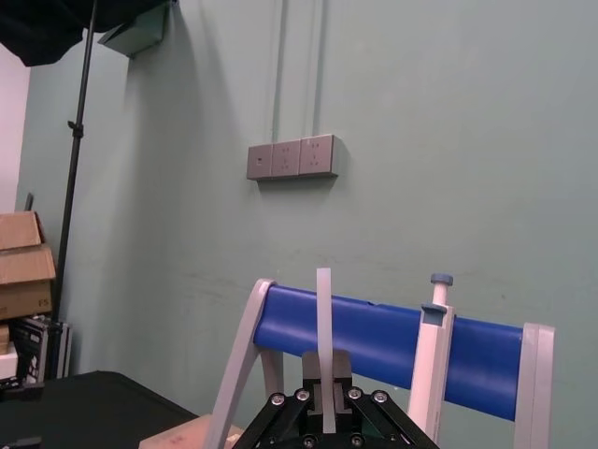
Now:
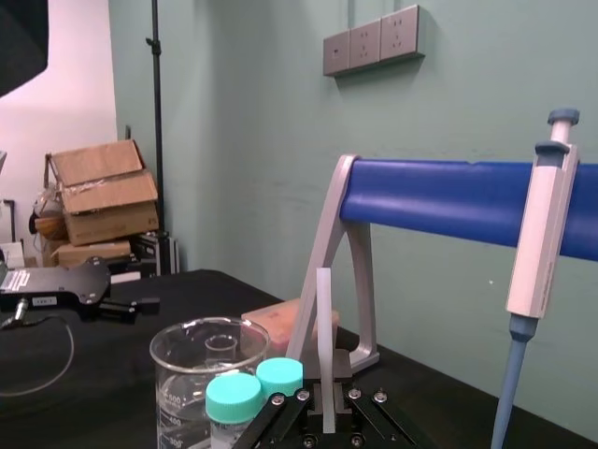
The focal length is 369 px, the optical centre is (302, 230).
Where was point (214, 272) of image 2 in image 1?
[113, 375]
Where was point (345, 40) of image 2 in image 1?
[268, 151]
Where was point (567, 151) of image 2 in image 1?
[445, 311]
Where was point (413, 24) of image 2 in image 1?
[328, 149]
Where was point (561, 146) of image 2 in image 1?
[440, 308]
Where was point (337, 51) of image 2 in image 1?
[261, 160]
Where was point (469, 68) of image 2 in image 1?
[374, 192]
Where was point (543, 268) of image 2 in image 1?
[431, 418]
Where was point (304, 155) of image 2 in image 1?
[222, 250]
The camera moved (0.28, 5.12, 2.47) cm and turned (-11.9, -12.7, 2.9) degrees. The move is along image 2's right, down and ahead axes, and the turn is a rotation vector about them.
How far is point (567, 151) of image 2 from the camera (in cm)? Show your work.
Match in image 1: (445, 311)
Lens distortion: small
With the camera's turn undone = (445, 311) rotated by (11.9, 12.7, -2.9) degrees = (548, 228)
Disparity in y = 228 - 151 = 77 px
Pixels from centre = 228 - 230 = -2 px
Depth = (focal length × move down - pixels from centre × move ahead) / disparity = (369 × 5.12 - (-2) × 2.47) / 77 = (1889.28 - (-4.94)) / 77 = 1894.22 / 77 = 24.6 cm
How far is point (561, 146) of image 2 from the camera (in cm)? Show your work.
Match in image 1: (440, 308)
Lens distortion: small
With the camera's turn undone = (440, 308) rotated by (11.9, 12.7, -2.9) degrees = (542, 225)
Disparity in y = 225 - 146 = 79 px
Pixels from centre = 225 - 230 = -5 px
Depth = (focal length × move down - pixels from centre × move ahead) / disparity = (369 × 5.12 - (-5) × 2.47) / 79 = (1889.28 - (-12.35)) / 79 = 1901.63 / 79 = 24.1 cm
